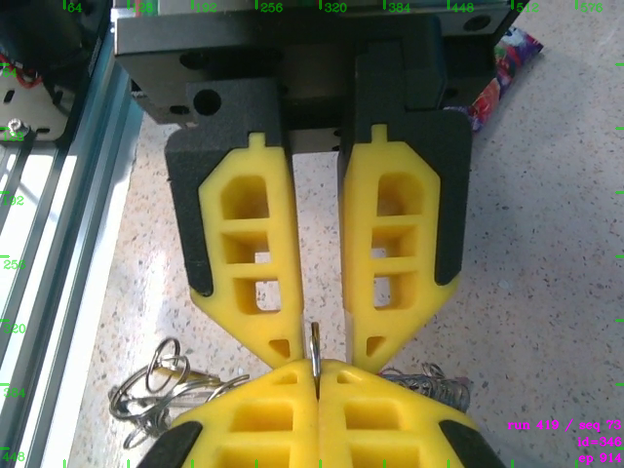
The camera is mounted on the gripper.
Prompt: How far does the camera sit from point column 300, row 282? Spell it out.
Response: Nine centimetres.

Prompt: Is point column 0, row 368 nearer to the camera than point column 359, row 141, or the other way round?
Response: Point column 359, row 141.

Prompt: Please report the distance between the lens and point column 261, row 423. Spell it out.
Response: Seven centimetres.

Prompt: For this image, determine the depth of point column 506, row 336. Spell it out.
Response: Twenty-six centimetres.

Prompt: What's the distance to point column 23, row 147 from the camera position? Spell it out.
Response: Thirty-one centimetres.

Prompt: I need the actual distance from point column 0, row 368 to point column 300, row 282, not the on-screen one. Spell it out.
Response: Twenty-five centimetres.

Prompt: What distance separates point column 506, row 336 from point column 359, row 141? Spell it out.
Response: Twenty-three centimetres.

